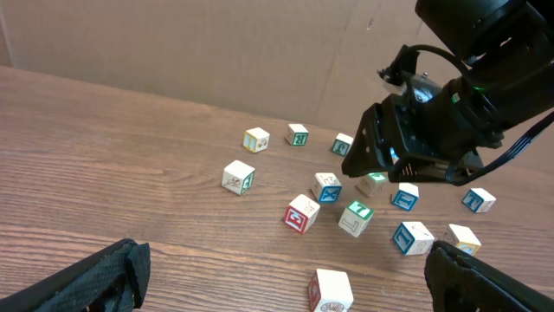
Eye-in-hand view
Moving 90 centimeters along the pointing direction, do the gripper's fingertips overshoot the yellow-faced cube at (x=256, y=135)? yes
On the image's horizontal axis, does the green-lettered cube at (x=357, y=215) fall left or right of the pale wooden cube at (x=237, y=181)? right
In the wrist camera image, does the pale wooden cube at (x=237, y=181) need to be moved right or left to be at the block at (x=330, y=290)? right
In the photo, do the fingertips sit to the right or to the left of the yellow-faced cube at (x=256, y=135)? right
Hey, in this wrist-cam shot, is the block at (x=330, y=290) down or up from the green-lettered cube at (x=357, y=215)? down
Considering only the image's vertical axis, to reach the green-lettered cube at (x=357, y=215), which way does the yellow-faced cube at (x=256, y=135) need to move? down
